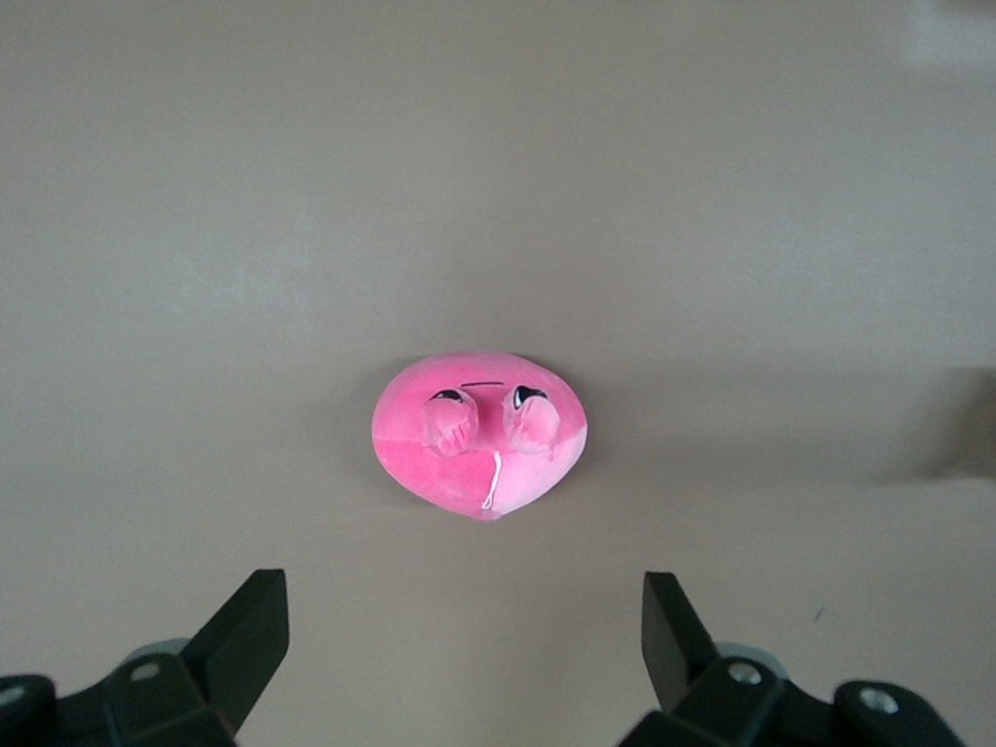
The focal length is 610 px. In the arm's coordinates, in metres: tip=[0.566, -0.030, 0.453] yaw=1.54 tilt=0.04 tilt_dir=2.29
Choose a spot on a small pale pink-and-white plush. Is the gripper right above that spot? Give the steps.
Small pale pink-and-white plush: pixel (478, 431)
Where the gripper would land: (478, 439)
Offset right in the image ≈ 0.001 m
Offset up in the image ≈ 0.006 m
Image right, in the arm's axes = (cos(yaw), sin(yaw)) = (cos(1.54), sin(1.54)) = (0.031, 1.000)
Image up, in the arm's axes = (-sin(yaw), cos(yaw)) = (-1.000, 0.031)
Move = offset right * image right + offset up * image up = 0.001 * (0.031, 1.000) + 0.006 * (-1.000, 0.031) = (-0.006, 0.001) m
New position = tip + move = (0.566, -0.030) + (-0.006, 0.001) = (0.560, -0.029) m
Distance to move = sqrt((-0.006)^2 + 0.001^2) = 0.006 m
Lined up (within 0.02 m)? 0.006 < 0.02, so yes
